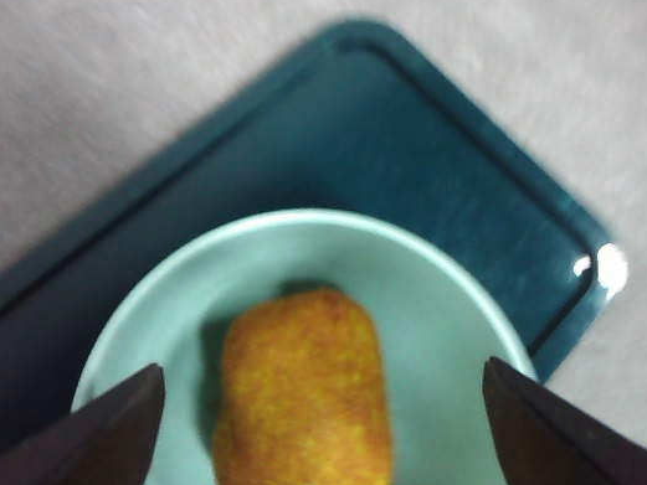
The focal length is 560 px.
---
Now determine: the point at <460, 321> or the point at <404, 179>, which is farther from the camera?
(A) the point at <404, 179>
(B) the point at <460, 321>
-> (A)
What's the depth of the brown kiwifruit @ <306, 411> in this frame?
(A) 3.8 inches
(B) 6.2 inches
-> (B)
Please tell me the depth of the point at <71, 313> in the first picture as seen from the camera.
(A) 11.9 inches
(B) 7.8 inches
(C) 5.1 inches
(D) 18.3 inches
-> (B)
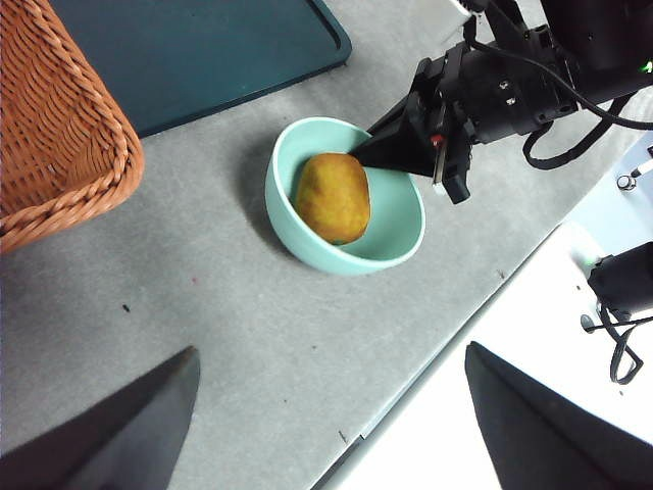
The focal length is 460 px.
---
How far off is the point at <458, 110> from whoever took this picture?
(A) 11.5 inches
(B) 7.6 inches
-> (A)
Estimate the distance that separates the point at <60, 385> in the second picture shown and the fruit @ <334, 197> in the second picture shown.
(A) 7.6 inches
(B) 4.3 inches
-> (A)
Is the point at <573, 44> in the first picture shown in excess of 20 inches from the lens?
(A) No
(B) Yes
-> (A)
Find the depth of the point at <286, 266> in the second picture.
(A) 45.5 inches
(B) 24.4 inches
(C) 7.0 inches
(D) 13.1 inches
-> (D)
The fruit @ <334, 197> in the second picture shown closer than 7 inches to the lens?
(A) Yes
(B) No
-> (B)
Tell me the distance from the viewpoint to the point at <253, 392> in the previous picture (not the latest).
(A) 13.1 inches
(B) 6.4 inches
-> (B)
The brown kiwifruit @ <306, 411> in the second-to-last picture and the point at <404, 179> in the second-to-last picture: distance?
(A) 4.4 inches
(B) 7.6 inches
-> (A)
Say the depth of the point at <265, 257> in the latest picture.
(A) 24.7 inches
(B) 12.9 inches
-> (B)
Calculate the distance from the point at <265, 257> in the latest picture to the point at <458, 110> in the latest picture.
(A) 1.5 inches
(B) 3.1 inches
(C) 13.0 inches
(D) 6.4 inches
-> (D)
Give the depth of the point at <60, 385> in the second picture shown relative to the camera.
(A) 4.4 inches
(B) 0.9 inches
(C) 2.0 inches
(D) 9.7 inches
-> (D)
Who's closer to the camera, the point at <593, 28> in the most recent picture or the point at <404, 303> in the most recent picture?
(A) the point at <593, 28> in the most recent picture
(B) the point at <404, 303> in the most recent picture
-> (A)
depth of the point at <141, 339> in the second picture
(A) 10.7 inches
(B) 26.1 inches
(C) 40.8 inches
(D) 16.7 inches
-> (A)
